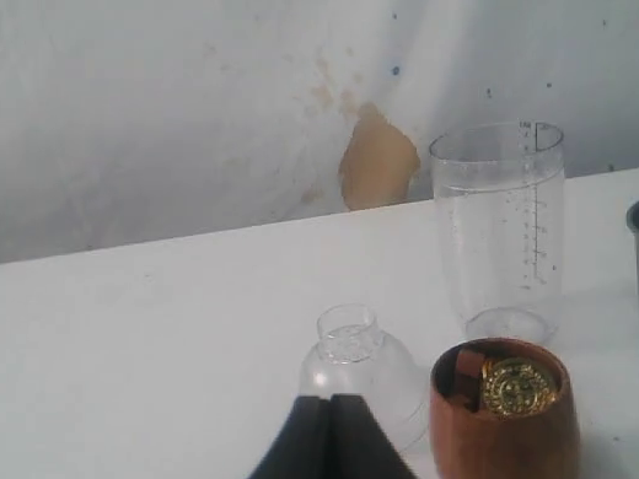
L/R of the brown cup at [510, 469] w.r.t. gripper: right
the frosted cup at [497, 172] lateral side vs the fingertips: right
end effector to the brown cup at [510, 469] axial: 0.133 m
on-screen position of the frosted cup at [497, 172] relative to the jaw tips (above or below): above
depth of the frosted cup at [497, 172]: 0.389 m
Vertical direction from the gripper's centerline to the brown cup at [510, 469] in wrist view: down
